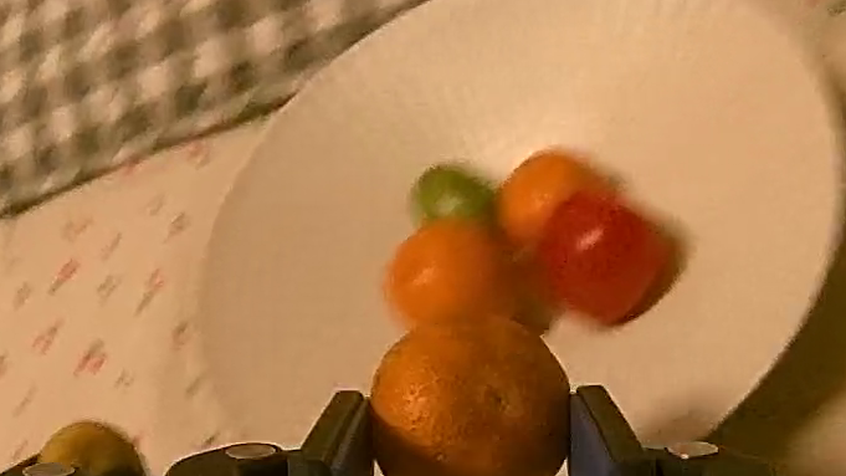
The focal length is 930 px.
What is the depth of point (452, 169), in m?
0.31
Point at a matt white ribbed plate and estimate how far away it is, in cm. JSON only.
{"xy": [659, 72], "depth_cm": 30.6}
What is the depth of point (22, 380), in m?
0.38
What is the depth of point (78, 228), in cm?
43.5
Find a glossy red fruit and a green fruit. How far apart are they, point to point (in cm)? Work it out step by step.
Glossy red fruit: pixel (604, 257), depth ≈ 25.5 cm
Green fruit: pixel (445, 195), depth ≈ 30.8 cm
Gap in the image plane ≈ 4.8 cm
Depth gap = 30.8 − 25.5 = 5.3 cm
Total distance = √(gap in the image plane² + depth gap²) = √(4.8² + 5.3²) = 7.2 cm
